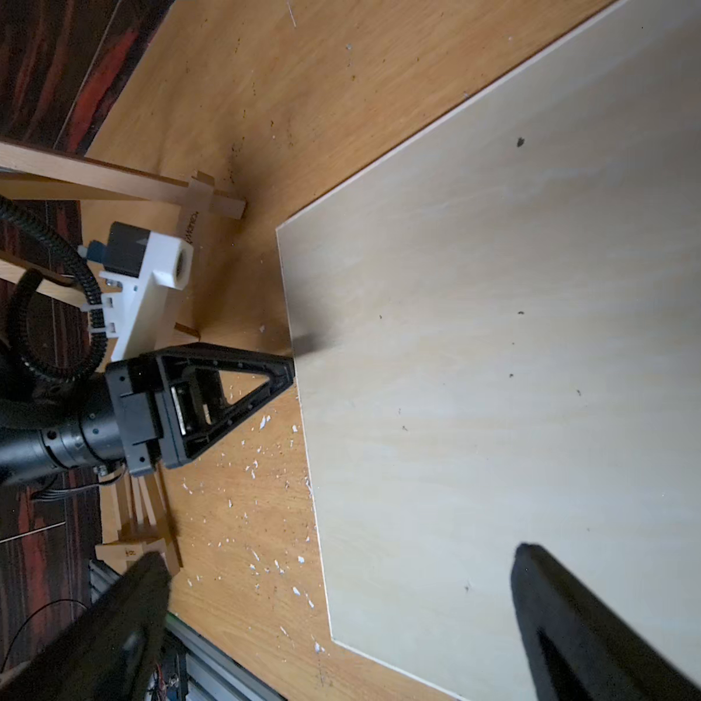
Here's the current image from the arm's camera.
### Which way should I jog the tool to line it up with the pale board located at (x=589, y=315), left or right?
I'm going with right.

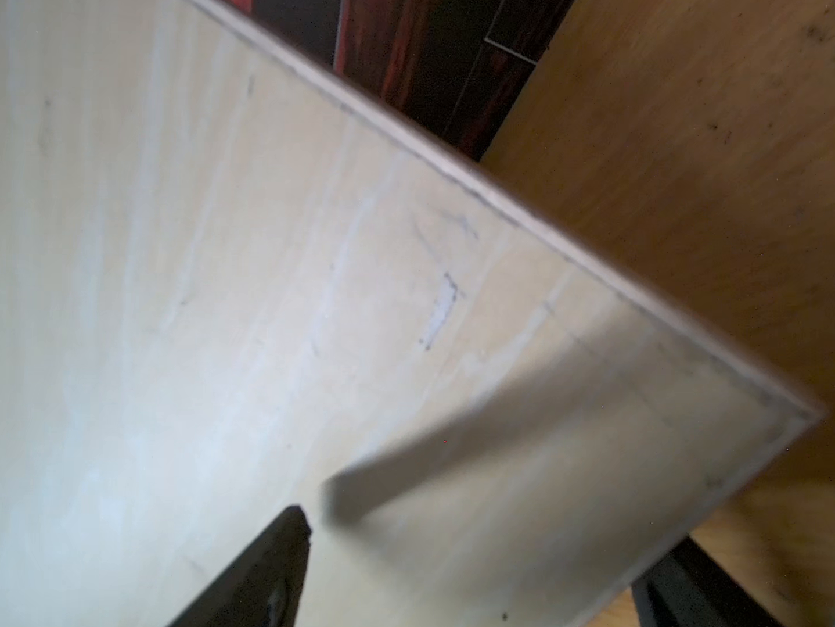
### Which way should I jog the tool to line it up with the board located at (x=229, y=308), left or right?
I'm going with left.

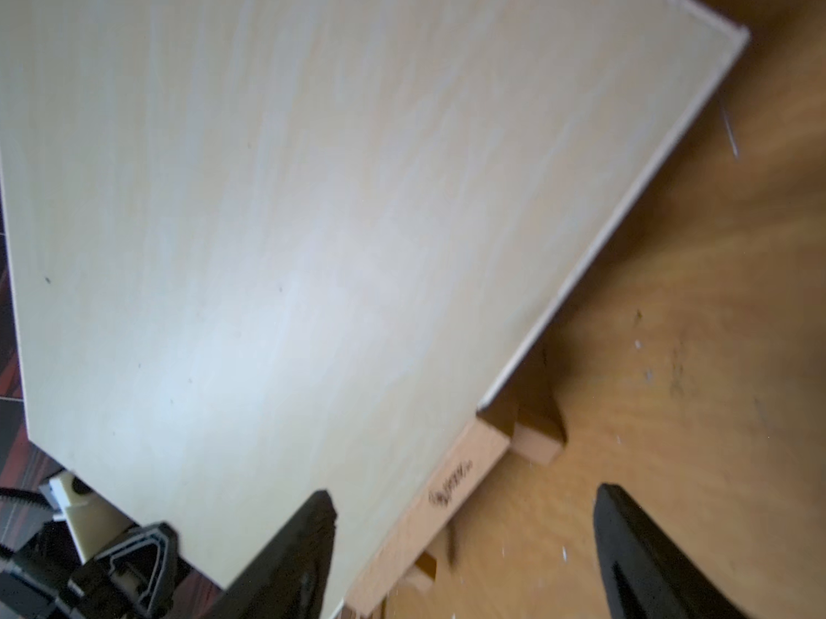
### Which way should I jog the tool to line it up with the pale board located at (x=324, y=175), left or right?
I'm going with left.

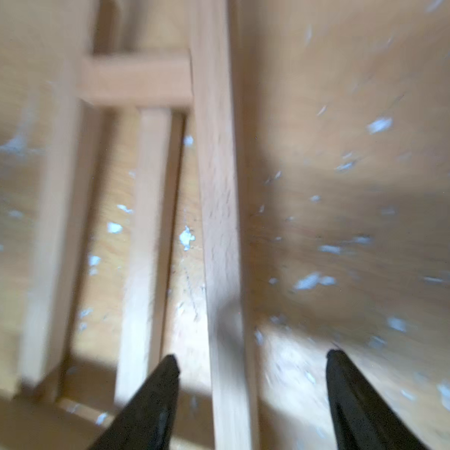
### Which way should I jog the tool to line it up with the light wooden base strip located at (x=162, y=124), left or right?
I'm going with left.

